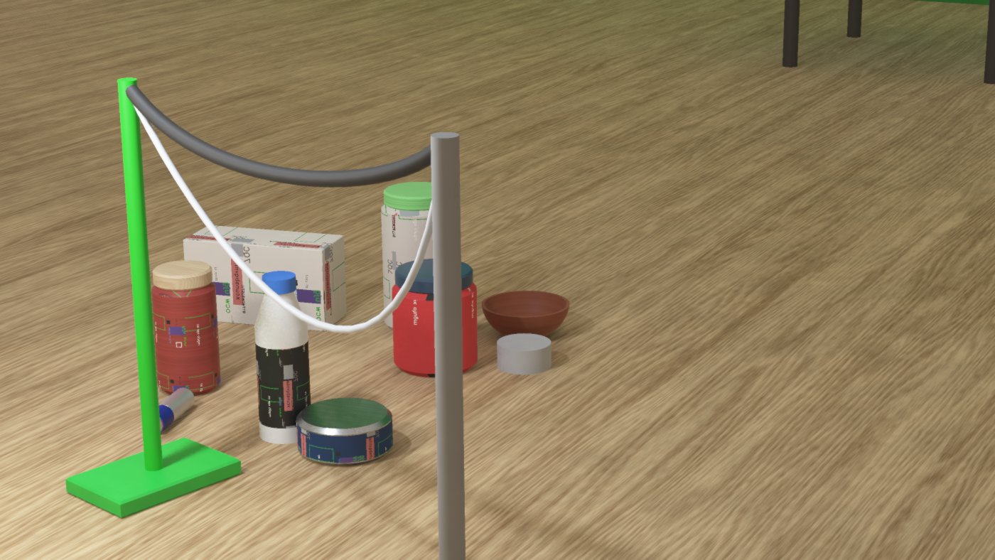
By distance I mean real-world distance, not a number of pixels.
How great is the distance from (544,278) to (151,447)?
0.696 m

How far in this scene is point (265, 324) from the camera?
1604mm

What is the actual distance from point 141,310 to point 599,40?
92.20 inches

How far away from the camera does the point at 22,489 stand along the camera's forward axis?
153.9cm

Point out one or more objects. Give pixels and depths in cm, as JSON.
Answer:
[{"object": "battery", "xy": [175, 406], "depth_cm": 167.6}, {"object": "box", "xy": [273, 254], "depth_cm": 192.6}]

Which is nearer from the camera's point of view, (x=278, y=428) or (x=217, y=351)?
(x=278, y=428)

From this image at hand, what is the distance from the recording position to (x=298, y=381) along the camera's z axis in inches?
63.78

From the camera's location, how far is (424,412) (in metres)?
1.704

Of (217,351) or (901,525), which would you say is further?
(217,351)

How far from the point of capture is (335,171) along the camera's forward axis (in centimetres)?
129.2

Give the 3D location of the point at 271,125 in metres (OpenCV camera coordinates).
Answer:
(-0.367, -0.251, 2.947)

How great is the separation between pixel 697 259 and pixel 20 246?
0.841 metres

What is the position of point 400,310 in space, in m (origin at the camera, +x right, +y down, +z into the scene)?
(-0.096, 0.030, 1.785)

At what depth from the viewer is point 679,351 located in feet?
6.116

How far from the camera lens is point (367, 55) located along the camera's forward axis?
11.730 feet

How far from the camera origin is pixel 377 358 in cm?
185.1

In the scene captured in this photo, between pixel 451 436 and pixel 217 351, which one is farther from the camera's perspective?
pixel 217 351

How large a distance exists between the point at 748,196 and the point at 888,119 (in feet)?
1.904
